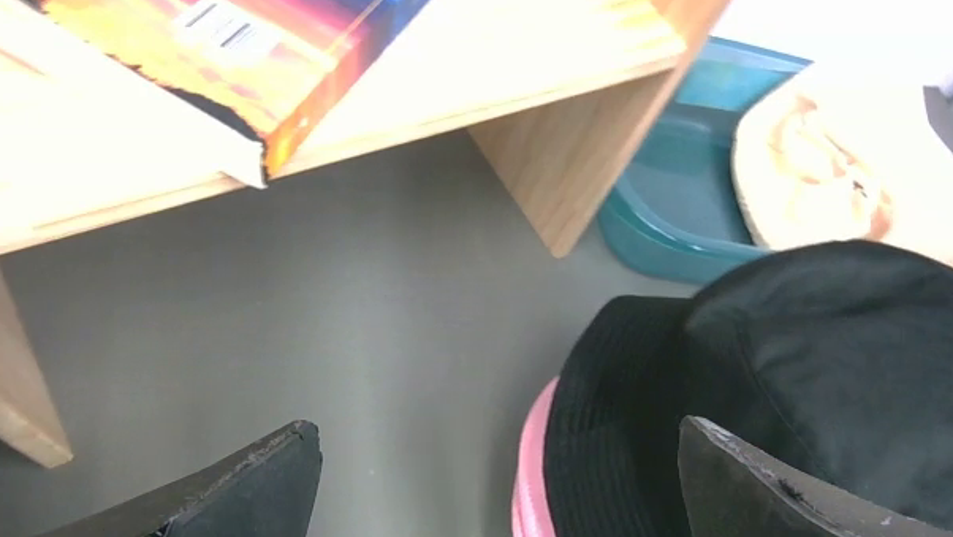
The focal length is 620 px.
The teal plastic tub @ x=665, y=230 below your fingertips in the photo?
no
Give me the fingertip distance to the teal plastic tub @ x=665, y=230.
about 346 mm
